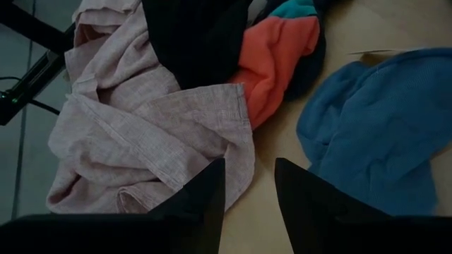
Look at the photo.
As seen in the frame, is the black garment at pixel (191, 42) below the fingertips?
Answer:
No.
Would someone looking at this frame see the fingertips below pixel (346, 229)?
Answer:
No.
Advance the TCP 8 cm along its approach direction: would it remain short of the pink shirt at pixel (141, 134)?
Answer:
Yes.
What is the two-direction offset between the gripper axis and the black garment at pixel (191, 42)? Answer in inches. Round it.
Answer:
Left: 2 in, up: 2 in.
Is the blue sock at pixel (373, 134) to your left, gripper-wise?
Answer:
No.
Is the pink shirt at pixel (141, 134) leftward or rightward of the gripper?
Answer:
Left.
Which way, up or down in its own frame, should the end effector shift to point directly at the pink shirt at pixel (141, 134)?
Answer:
Down.
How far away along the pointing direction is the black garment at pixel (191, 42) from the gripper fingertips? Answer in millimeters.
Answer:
Approx. 136 mm.
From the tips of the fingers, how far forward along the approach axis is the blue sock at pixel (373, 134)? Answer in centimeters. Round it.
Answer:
Approx. 5 cm.
